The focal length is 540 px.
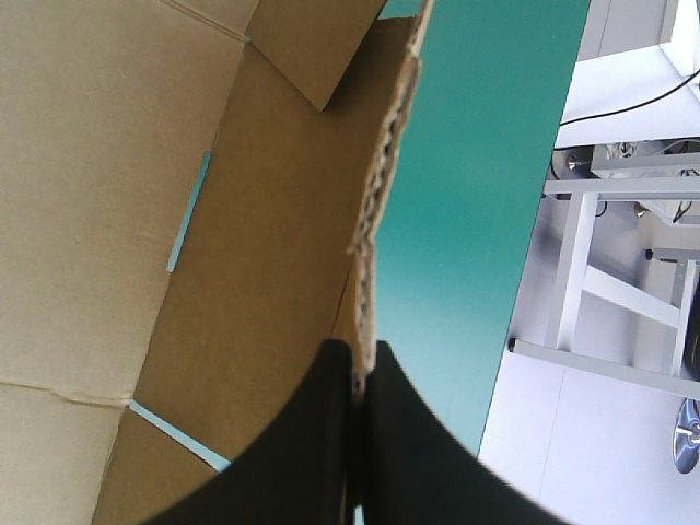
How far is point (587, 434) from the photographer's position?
6.817ft

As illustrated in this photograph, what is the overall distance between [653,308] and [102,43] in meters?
2.471

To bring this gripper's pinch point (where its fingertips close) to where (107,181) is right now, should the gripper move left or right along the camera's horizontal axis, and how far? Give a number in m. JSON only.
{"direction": "left", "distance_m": 0.110}

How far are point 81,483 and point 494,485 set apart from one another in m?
0.249

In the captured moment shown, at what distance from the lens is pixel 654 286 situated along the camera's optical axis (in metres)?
2.430

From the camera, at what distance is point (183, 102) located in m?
0.261

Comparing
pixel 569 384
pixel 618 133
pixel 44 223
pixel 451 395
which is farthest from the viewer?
pixel 569 384

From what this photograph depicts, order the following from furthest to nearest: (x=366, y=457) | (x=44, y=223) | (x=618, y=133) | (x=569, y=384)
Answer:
(x=569, y=384) > (x=618, y=133) > (x=44, y=223) > (x=366, y=457)

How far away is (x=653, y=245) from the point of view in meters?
2.399

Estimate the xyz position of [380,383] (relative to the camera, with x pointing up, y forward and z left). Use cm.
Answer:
(-2.6, 9.7, -0.6)

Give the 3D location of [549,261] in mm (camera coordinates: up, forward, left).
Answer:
(-86, 1875, -694)

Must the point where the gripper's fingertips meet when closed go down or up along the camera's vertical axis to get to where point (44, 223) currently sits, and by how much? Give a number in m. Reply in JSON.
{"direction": "up", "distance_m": 0.038}

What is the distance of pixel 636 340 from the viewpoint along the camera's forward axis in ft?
7.485

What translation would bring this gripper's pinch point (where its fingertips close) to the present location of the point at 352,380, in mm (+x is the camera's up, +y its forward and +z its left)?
(5, -19, 1)

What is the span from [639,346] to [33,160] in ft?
8.313

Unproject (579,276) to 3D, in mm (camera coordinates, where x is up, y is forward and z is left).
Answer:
(-125, 1742, -739)

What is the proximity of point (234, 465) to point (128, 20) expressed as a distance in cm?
23.4

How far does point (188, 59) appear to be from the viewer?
0.859 feet

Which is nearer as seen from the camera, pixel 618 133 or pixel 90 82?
pixel 90 82

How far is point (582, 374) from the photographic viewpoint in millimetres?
2026

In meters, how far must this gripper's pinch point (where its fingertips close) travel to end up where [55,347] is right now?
0.177

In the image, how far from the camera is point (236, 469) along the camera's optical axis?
7.1 cm

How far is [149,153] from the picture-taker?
0.254 metres

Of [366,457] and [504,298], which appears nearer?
[366,457]

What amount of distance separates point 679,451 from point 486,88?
9.675 ft

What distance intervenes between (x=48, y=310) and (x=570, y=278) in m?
1.693

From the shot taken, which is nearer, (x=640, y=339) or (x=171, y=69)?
(x=171, y=69)
